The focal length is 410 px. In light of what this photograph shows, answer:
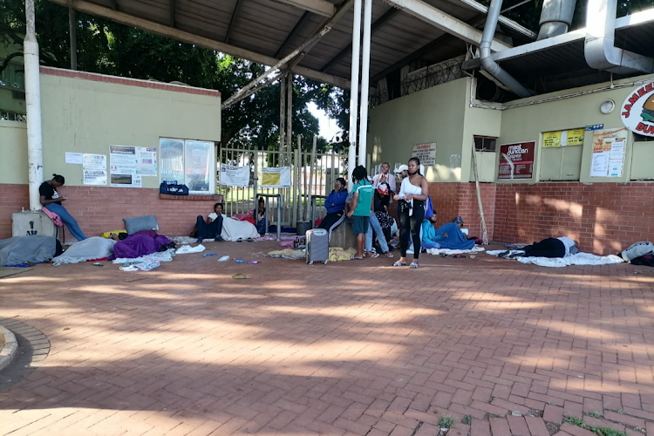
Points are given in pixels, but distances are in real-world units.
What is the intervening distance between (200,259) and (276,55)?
8.08 metres

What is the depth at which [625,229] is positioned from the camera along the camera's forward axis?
7.88m

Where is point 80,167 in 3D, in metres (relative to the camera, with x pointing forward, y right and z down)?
(8.88, -5.35, -1.09)

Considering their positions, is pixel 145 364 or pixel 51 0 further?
pixel 51 0

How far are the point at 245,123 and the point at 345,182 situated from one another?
9900mm

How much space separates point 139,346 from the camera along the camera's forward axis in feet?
11.8

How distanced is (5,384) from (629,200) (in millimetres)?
9514

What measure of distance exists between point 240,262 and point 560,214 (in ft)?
22.7

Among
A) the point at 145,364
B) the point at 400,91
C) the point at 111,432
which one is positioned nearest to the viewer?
the point at 111,432

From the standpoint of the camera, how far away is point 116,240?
27.8 feet

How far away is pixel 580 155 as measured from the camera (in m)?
8.62

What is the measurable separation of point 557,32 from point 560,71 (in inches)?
60.2

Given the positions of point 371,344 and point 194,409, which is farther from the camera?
point 371,344

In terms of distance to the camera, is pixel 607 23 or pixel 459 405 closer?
pixel 459 405

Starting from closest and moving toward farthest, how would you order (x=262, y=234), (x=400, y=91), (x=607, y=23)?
(x=607, y=23) → (x=262, y=234) → (x=400, y=91)

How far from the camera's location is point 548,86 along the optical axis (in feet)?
33.6

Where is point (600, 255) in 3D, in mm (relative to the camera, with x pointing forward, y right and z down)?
(8211, 5488, 761)

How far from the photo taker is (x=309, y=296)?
5.22 metres

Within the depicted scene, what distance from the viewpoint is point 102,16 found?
10914 mm

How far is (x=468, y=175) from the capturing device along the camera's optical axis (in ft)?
33.3

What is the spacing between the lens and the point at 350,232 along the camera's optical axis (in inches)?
332

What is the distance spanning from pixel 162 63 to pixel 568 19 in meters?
12.5

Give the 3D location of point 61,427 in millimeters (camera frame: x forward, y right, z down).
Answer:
(2418, -1570, 1240)
